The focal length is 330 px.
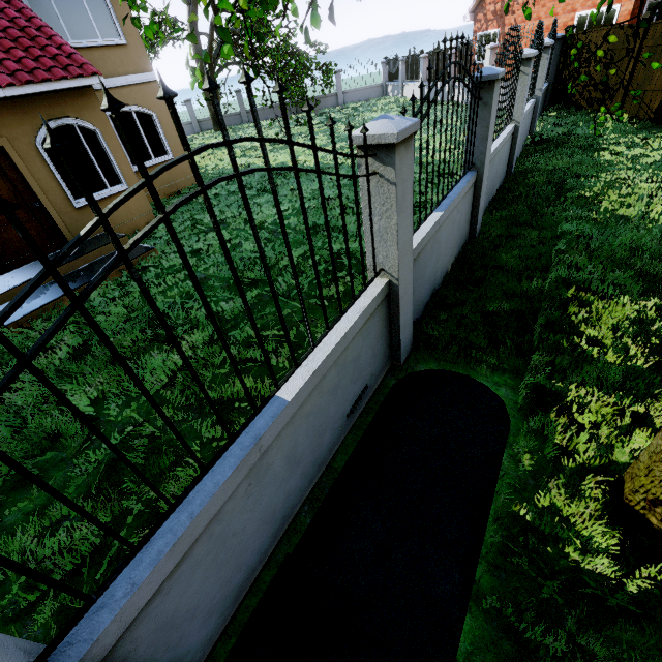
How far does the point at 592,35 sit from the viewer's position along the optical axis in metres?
10.8

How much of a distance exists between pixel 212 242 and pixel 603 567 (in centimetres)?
774

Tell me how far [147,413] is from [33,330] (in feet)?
10.4

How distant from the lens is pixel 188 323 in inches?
211

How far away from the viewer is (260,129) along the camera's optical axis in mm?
1645

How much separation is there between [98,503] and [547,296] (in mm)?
5728

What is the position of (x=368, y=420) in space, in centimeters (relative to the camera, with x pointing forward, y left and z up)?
(351, -40, -95)

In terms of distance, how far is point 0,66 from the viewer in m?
6.26

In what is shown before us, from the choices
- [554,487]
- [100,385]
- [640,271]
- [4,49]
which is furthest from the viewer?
[4,49]

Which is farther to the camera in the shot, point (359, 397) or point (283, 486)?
point (359, 397)

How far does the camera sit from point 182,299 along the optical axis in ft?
19.3

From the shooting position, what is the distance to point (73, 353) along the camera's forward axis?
5.05 meters

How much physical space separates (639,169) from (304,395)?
9.75m

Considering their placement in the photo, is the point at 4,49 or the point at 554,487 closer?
the point at 554,487

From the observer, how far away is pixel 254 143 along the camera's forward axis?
18.4 metres

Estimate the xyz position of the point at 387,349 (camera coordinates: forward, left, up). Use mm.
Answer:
(3869, -659, -212)

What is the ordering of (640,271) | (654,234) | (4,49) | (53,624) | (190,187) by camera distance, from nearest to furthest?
(53,624) < (640,271) < (654,234) < (4,49) < (190,187)

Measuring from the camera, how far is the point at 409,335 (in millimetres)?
4055

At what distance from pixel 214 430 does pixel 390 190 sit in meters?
2.98

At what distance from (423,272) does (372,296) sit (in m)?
1.54

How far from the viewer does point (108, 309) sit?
18.5 ft

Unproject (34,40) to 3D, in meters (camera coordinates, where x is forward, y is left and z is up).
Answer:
(6.88, 6.16, 6.03)

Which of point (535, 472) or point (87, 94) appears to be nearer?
point (535, 472)
